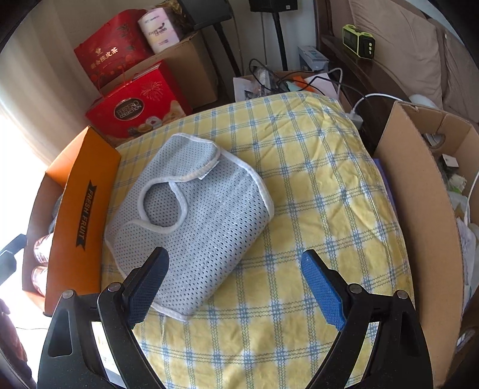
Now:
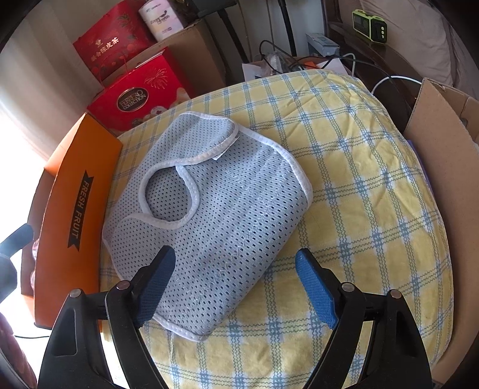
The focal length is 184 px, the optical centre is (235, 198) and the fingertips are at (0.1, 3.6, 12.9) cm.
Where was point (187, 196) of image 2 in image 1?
[178, 207]
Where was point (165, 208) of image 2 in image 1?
[159, 216]
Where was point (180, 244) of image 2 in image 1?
[172, 245]
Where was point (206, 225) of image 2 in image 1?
[192, 231]
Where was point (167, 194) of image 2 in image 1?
[161, 204]
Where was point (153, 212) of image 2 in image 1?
[150, 219]
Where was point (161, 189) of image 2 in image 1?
[156, 200]
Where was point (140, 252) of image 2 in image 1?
[139, 251]
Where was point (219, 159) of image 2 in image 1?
[204, 178]
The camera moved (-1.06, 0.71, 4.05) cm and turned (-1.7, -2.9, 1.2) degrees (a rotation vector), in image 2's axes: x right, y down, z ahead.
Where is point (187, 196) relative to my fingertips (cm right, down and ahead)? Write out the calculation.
In image 1: (178, 207)
Lens distortion: small
With the camera's turn undone = (178, 207) rotated by (1.7, 2.9, -1.2) degrees = (188, 203)
Disparity in y = 203 - 196 = 7 px, too small to triangulate
Depth by eye ≈ 16.1 cm
Right of the camera = (x - centre x) × depth / focal length = (187 - 235) × 16.1 / 184 = -4.2 cm
Down from the camera = (y - centre y) × depth / focal length = (196 - 198) × 16.1 / 184 = -0.2 cm
Offset = (right, down, depth) - fingertips = (-4.2, -0.2, 16.1) - (0.1, 3.6, 12.9) = (-4.3, -3.8, 3.2) cm
Is that point where the fingertips would close? no
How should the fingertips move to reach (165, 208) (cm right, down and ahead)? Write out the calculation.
In image 1: (159, 216)
Lens distortion: small
With the camera's turn undone = (159, 216) rotated by (1.7, 2.9, -1.2) degrees = (170, 212)
Disparity in x = 170 - 165 = 5 px, too small to triangulate
Depth by eye ≈ 16.3 cm
Right of the camera ≈ -6.5 cm
Down from the camera ≈ 0.9 cm
Offset = (right, down, depth) - fingertips = (-6.5, 0.9, 16.3) - (0.1, 3.6, 12.9) = (-6.6, -2.7, 3.4) cm
Is that point where the fingertips would close? no
